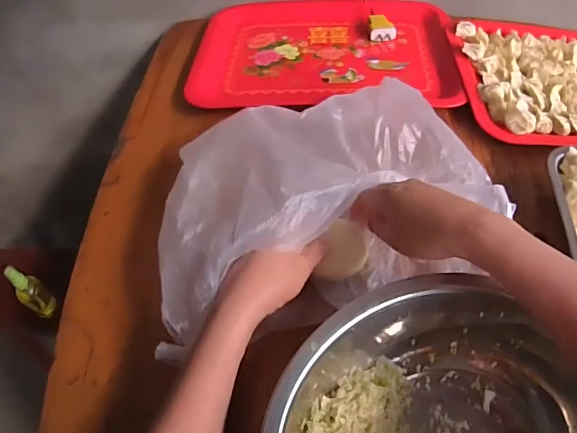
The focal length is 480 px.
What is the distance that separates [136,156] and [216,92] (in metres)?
0.136

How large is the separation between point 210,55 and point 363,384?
507mm

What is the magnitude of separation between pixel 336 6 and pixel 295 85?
19.7 cm

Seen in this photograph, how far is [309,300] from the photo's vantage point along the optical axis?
433 mm

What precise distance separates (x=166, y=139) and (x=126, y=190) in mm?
85

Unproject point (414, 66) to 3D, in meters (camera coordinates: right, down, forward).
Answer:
(0.172, -0.214, 0.629)

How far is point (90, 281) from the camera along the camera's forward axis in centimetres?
47.8

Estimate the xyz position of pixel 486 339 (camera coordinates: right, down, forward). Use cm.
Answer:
(17.1, 10.5, 37.7)

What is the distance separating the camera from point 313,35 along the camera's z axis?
692 mm

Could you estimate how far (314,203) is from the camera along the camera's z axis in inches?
14.96

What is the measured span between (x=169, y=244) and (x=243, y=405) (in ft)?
0.516

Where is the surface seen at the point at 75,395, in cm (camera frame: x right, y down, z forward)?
(-21.2, 17.0, 40.8)

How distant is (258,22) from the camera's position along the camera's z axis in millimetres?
726

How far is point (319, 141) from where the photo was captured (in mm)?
456

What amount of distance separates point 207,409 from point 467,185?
0.313 metres

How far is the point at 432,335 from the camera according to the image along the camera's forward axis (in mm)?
383

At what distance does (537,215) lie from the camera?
1.568 feet

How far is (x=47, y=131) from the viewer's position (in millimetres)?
1018
